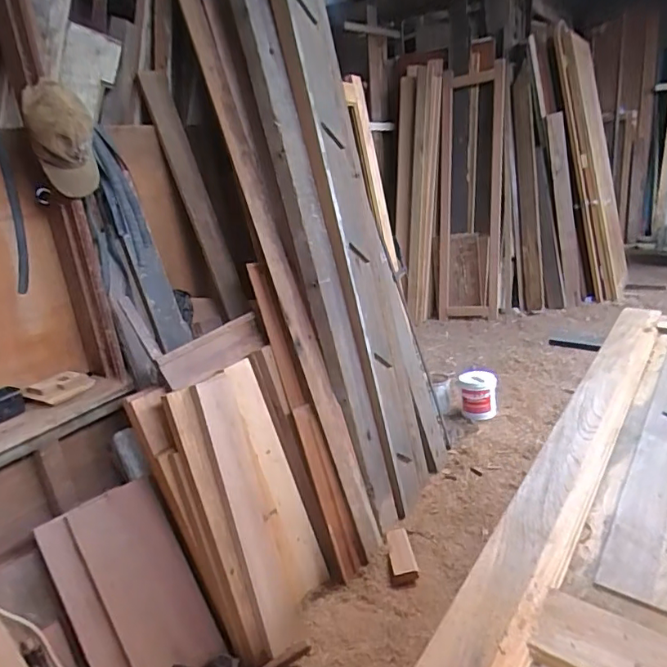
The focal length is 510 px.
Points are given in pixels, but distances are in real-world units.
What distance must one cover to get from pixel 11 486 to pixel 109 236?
2.357 feet

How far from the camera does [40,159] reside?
1173 mm

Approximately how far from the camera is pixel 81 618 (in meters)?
1.31

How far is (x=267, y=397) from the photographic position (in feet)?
5.38

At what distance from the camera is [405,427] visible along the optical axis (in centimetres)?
200.0

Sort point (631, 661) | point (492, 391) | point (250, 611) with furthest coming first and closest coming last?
point (492, 391) > point (250, 611) > point (631, 661)

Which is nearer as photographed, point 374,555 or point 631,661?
point 631,661

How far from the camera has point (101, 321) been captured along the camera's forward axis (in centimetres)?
142.6

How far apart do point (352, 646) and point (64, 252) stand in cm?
133.1

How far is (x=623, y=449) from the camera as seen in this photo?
102.0cm

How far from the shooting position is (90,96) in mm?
1350

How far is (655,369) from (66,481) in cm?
161.1

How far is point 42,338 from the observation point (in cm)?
138.6

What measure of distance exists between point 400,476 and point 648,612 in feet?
4.35

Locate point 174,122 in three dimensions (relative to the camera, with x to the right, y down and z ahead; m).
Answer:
(-0.446, -0.593, 1.441)

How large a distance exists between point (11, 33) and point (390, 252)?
1668 mm

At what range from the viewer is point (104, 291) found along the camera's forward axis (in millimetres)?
1394

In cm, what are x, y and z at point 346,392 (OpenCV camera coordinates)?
(4.6, 20.2, 175.3)

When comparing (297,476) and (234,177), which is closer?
(234,177)

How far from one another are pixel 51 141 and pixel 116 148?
384 millimetres

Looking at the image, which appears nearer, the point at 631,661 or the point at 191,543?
the point at 631,661

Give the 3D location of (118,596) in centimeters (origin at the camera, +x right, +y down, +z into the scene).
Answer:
(-56.4, 69.1, 135.0)

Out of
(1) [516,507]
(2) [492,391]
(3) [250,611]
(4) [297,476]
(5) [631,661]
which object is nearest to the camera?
(5) [631,661]
